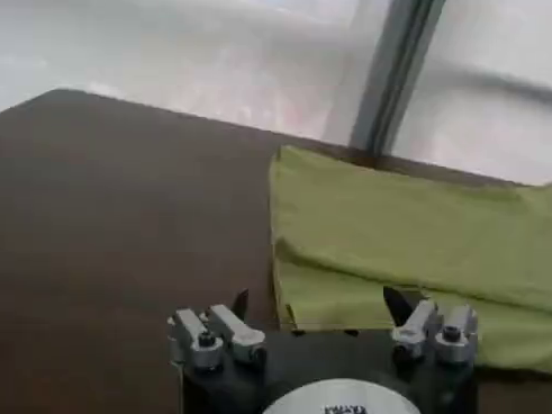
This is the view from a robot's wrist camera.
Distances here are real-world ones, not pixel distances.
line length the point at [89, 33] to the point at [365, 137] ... 55.4 centimeters
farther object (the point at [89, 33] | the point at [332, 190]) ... The point at [89, 33]
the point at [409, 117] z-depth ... 77.3 centimeters
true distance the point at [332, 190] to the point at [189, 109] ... 41.7 centimeters
